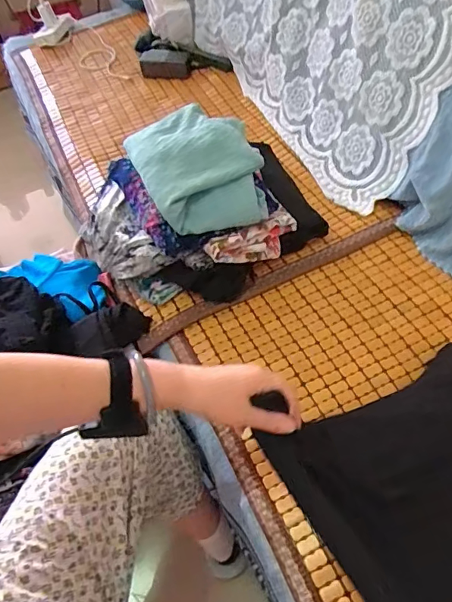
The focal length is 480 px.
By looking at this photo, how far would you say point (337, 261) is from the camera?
832mm

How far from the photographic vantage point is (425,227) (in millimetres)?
823

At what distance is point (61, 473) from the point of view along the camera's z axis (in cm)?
56.4

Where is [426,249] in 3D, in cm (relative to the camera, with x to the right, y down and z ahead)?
(35.0, -9.1, 82.8)

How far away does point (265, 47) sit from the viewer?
107.3 cm

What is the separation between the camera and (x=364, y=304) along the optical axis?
0.775m

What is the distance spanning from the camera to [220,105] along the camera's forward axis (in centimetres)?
115.7

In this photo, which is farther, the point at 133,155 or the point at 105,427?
the point at 133,155

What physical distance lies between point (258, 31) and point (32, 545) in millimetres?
1087

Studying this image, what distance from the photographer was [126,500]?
58.1 cm

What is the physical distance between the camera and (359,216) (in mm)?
888

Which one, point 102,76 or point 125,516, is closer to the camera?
point 125,516

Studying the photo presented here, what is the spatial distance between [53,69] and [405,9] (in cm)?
91.2

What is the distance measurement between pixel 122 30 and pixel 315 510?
1388mm

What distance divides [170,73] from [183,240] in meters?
0.710

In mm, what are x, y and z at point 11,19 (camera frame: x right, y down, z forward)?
(-823, -1083, 1833)

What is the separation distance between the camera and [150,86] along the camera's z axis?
1199 mm

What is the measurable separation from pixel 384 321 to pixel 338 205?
0.270 meters

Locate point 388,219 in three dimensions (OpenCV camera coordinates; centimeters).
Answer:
(30.1, -15.1, 87.8)

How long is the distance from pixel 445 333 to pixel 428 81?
416 millimetres

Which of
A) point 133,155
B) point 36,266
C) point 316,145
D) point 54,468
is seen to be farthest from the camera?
point 316,145

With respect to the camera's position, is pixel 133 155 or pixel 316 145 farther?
pixel 316 145

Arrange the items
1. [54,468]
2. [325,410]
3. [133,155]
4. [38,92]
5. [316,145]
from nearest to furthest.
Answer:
[54,468] < [325,410] < [133,155] < [316,145] < [38,92]
